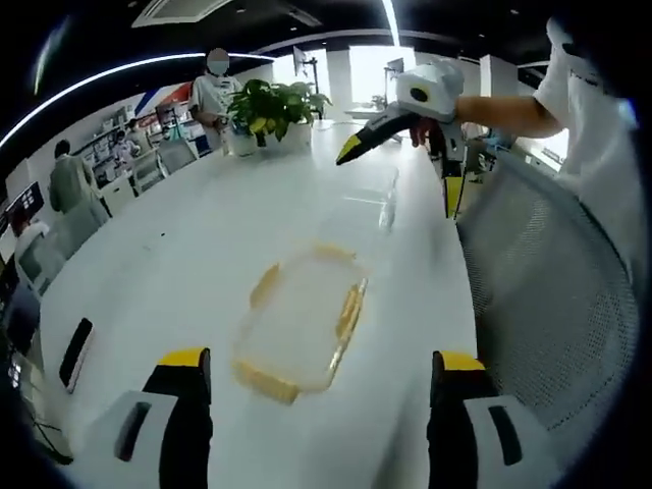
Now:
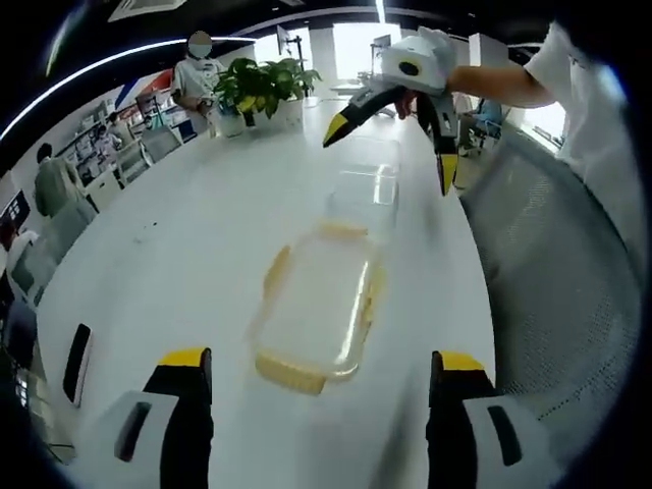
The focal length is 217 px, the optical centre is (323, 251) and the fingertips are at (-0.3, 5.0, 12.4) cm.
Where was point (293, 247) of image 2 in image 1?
[283, 265]
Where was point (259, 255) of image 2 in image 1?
[253, 271]
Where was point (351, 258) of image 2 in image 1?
[338, 279]
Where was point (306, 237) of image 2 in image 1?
[298, 257]
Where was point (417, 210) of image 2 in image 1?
[410, 234]
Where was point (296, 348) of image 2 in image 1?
[277, 360]
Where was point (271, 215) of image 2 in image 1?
[270, 234]
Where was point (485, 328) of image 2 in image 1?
[469, 352]
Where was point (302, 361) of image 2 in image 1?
[282, 372]
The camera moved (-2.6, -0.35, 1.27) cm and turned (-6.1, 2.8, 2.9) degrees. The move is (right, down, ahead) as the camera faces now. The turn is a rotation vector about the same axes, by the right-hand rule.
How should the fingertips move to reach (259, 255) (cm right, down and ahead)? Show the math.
Match in image 1: (253, 271)
Lens distortion: small
Corrected for the turn = (253, 271) rotated by (6.1, -2.8, -2.9) degrees = (242, 252)
Disparity in x = 242 - 259 = -17 px
Pixels from centre = 242 - 323 = -81 px
Depth = (focal length * move right - pixels from centre * move ahead) / disparity = (217 * (-2.6) - (-81) * 1.27) / (-17) = (-564.2 - (-102.87)) / (-17) = -461.33 / (-17) = 27.1 cm
Right of the camera ≈ -8.3 cm
Down from the camera ≈ 0.4 cm
From the fingertips = (right, down, depth) - fingertips = (-8.3, 0.4, 27.1) - (-0.3, 5.0, 12.4) = (-8.0, -4.6, 14.7) cm
Between the fingers? no
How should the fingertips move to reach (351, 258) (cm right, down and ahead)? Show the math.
Match in image 1: (338, 279)
Lens distortion: small
Corrected for the turn = (338, 279) rotated by (6.1, -2.8, -2.9) degrees = (328, 255)
Disparity in x = 328 - 351 = -23 px
Pixels from centre = 328 - 323 = 5 px
Depth = (focal length * move right - pixels from centre * move ahead) / disparity = (217 * (-2.6) - 5 * 1.27) / (-23) = (-564.2 - 6.35) / (-23) = -570.55 / (-23) = 24.8 cm
Right of the camera = (x - centre x) * depth / focal length = (351 - 323) * 24.8 / 217 = 3.2 cm
Down from the camera = (y - centre y) * depth / focal length = (258 - 251) * 24.8 / 217 = 0.8 cm
From the fingertips = (right, down, depth) - fingertips = (3.2, 0.8, 24.8) - (-0.3, 5.0, 12.4) = (3.5, -4.2, 12.4) cm
Between the fingers? no
